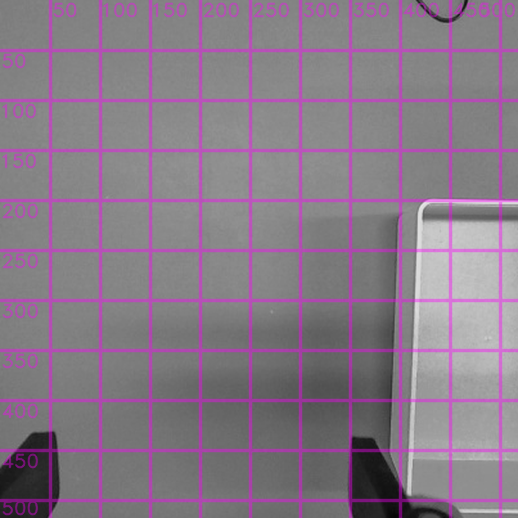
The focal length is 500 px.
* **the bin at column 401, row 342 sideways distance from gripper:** right: 8 inches
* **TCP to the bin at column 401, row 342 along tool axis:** 15 inches
